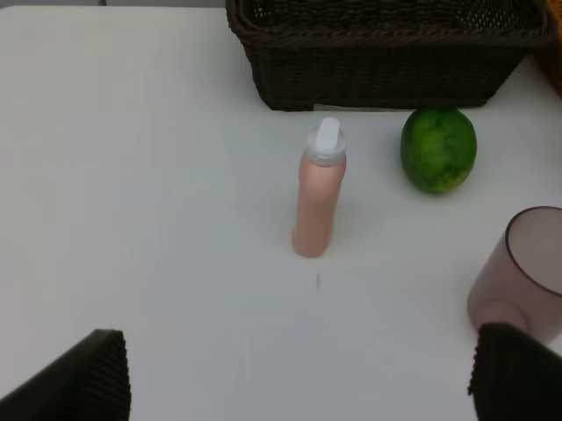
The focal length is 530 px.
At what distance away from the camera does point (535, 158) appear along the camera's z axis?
0.517 meters

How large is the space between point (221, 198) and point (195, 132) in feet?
0.273

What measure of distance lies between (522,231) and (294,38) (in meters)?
0.240

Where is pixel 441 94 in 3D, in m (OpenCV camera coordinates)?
(0.152, -0.117, 0.525)

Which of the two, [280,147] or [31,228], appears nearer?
[31,228]

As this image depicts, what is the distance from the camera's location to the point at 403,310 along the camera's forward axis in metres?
0.412

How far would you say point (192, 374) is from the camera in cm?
37.2

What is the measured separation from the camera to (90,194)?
457 millimetres

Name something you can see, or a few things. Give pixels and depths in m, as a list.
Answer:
- green fruit [438, 149]: 0.442 m
- dark basket [386, 61]: 0.480 m
- pink bottle [318, 194]: 0.368 m

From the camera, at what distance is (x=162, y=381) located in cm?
36.8

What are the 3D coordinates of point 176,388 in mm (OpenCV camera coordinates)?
(-75, 119, 366)

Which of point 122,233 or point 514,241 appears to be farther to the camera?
point 122,233

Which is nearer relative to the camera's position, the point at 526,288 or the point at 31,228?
the point at 526,288

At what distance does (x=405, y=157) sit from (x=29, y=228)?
1.045 feet

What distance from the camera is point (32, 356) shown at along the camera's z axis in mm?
372

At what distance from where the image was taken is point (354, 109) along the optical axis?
0.541 metres

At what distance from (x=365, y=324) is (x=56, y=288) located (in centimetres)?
23.4

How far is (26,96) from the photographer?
0.520 metres
